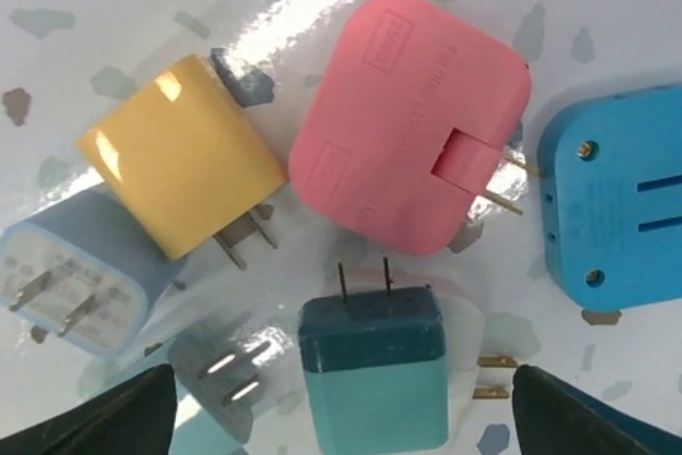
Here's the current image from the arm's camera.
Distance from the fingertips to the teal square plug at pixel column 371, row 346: 2 centimeters.
